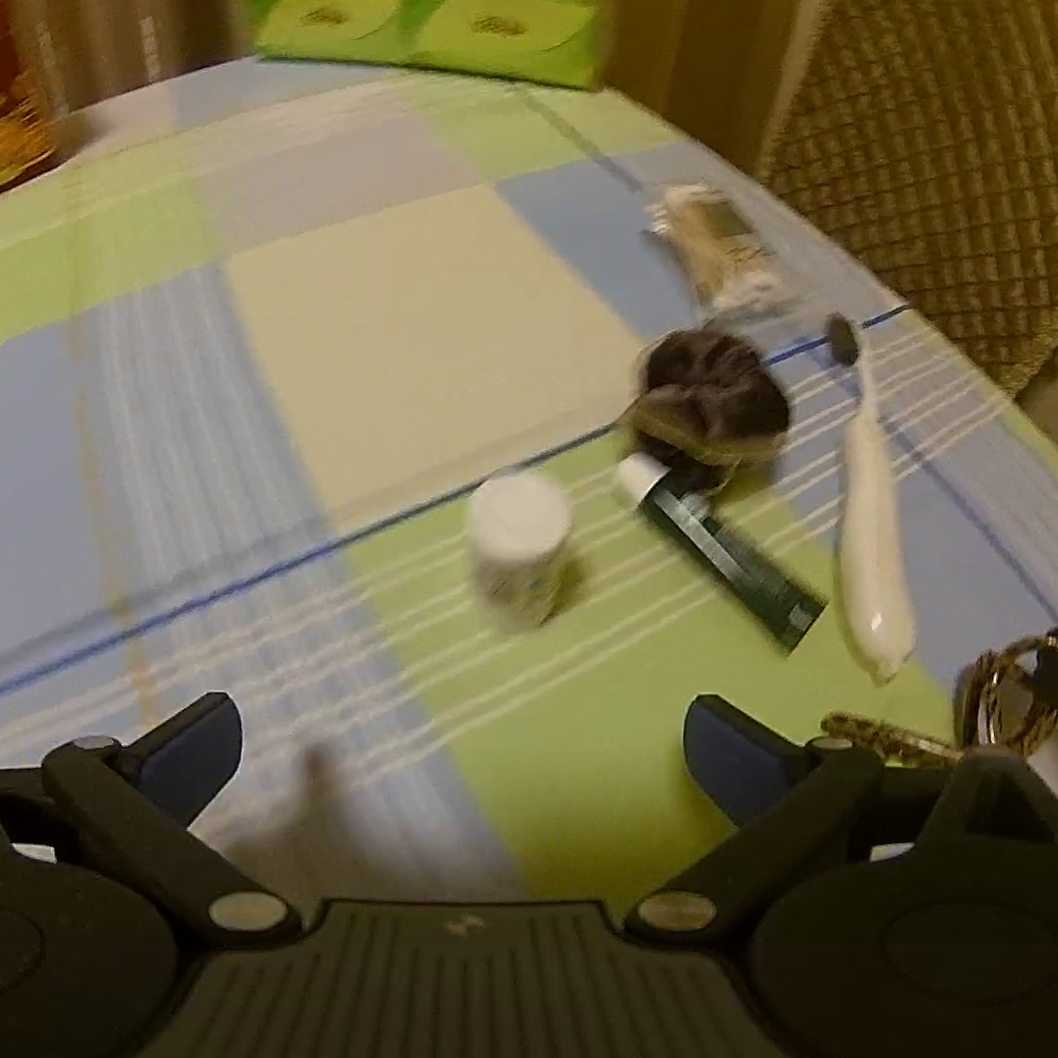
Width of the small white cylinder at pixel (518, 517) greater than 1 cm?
yes
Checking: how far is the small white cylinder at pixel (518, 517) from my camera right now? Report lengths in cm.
Approximately 18.6 cm.
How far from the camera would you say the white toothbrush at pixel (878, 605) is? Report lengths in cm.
The depth is 20.5 cm.
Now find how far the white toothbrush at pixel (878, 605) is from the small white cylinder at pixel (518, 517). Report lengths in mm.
approx 123 mm
